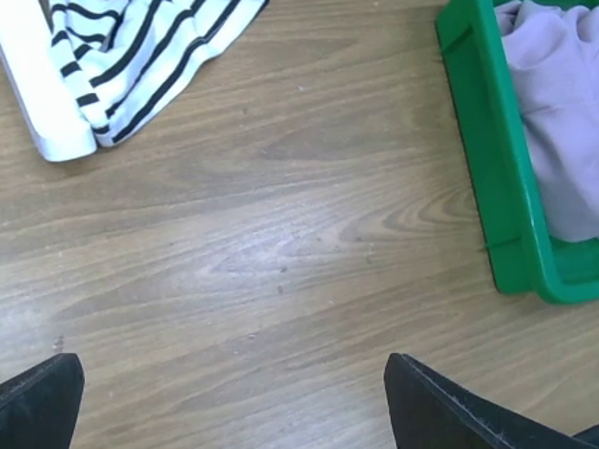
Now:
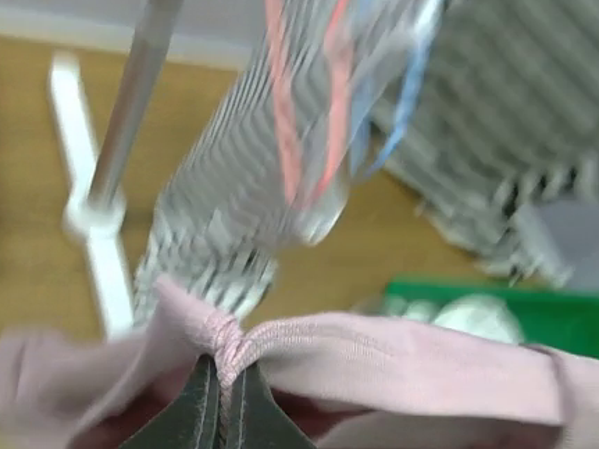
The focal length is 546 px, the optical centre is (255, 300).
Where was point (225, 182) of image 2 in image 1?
out of view
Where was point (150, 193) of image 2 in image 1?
out of view
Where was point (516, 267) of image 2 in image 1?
out of view
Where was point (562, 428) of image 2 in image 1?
out of view
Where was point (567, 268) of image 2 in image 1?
out of view
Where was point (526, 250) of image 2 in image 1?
out of view
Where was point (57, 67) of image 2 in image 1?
out of view
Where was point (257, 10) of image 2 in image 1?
out of view
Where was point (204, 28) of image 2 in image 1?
out of view
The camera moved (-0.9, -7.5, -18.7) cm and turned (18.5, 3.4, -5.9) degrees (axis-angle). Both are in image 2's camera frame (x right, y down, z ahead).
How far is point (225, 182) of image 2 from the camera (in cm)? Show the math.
Match in image 1: out of view, so can't triangulate
Depth ≈ 45.6 cm
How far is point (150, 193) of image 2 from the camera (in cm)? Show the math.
Match in image 1: out of view, so can't triangulate
Depth ≈ 61.2 cm
